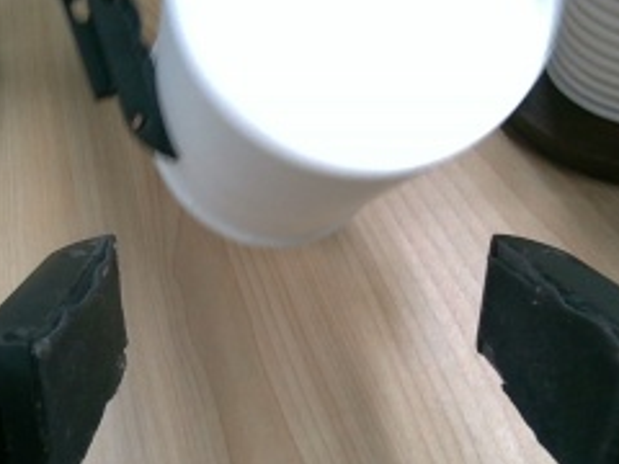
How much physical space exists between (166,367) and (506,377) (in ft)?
0.435

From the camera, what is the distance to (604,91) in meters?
0.206

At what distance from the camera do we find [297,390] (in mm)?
185

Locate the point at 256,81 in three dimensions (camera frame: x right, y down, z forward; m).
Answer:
(-0.010, -0.028, 0.104)

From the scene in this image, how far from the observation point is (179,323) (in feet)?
0.670

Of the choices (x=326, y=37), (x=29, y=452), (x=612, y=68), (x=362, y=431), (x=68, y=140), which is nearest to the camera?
(x=29, y=452)

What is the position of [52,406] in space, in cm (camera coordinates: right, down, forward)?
(-3.1, 2.1, 6.4)

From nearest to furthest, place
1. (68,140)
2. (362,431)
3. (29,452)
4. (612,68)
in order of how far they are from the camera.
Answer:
(29,452)
(362,431)
(612,68)
(68,140)

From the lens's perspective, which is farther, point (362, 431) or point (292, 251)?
point (292, 251)

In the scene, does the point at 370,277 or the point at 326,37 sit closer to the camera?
the point at 326,37

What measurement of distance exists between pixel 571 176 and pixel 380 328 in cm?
9.3

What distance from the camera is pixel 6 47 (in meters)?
0.319

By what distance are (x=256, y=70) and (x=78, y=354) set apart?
6.0 cm

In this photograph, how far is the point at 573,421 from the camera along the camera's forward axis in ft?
0.254

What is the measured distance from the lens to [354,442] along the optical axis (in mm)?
174

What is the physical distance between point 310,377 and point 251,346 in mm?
24

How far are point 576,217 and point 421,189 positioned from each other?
5.4 centimetres

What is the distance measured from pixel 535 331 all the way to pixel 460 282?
0.115 metres

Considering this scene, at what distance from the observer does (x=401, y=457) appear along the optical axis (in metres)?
0.170

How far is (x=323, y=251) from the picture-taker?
213mm

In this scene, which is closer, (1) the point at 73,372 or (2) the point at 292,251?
(1) the point at 73,372

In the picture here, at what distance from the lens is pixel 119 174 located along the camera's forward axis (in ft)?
0.821

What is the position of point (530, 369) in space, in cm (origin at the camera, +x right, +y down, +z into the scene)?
(3.3, 2.1, 8.8)
